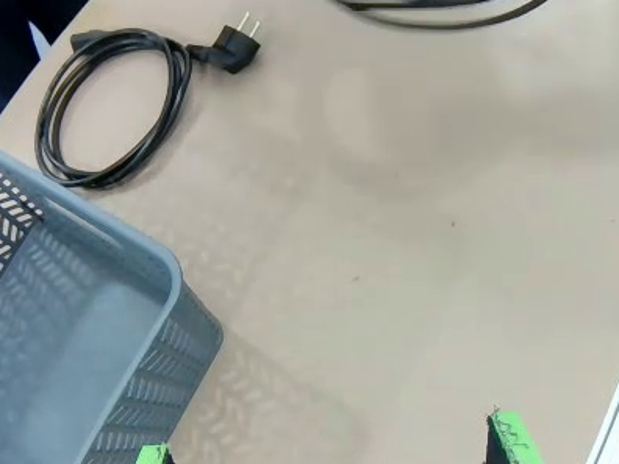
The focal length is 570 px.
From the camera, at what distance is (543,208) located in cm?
41.1

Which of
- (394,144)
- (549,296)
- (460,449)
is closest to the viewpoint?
(460,449)

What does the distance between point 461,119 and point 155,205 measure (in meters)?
0.257

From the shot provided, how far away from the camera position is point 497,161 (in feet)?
1.404

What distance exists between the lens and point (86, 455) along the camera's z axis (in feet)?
0.876

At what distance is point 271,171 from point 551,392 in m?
0.270

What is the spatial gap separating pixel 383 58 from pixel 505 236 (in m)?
0.187

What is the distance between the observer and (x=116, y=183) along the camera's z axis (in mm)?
458

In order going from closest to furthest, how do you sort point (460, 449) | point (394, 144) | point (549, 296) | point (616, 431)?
point (460, 449) < point (549, 296) < point (394, 144) < point (616, 431)

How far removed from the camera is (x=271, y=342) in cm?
39.7

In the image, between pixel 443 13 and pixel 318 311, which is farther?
pixel 443 13

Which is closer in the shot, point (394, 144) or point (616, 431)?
point (394, 144)

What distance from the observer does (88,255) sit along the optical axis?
17.04 inches

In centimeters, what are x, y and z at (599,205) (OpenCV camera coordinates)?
(22.8, -2.4, 40.7)

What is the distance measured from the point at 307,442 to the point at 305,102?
10.64 inches

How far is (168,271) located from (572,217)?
301mm

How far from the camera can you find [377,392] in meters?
0.377

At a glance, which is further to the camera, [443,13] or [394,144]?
[443,13]

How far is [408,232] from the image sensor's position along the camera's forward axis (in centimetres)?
41.5

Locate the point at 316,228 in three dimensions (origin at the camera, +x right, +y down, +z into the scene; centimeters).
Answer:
(0.5, -0.2, 42.4)

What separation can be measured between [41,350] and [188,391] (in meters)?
0.136

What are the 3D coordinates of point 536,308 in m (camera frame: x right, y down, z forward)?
(0.164, 0.054, 0.385)

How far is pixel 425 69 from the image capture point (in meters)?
0.465
